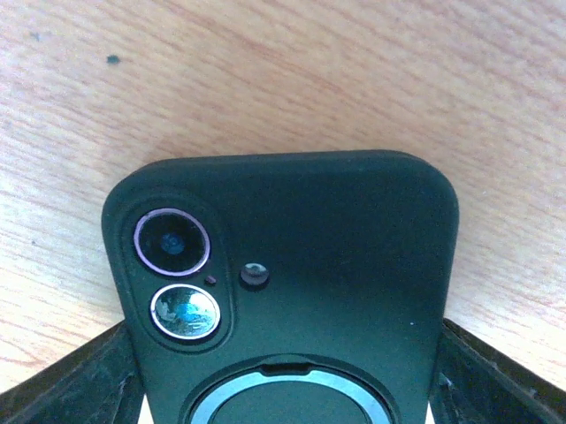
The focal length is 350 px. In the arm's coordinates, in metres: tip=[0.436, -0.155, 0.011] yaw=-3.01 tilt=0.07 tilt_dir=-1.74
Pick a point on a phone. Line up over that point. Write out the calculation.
Phone: pixel (281, 278)
Where the gripper would land: (284, 339)
Offset right in the image ~ -0.001 m
Offset up in the image ~ 0.026 m
Image right, in the arm's axes = (cos(yaw), sin(yaw)) = (cos(-3.01), sin(-3.01)) = (-0.991, -0.131)
Image up, in the arm's axes = (-sin(yaw), cos(yaw)) = (0.131, -0.991)
Move = offset right * image right + offset up * image up = -0.001 * (-0.991, -0.131) + 0.026 * (0.131, -0.991) = (0.004, -0.026) m
Goal = tip + move = (0.436, -0.155) + (0.004, -0.026) = (0.440, -0.181) m
Distance to move = sqrt(0.004**2 + (-0.026)**2) = 0.026 m
Lined up before moving (within 0.02 m)? 0.026 >= 0.02, so no
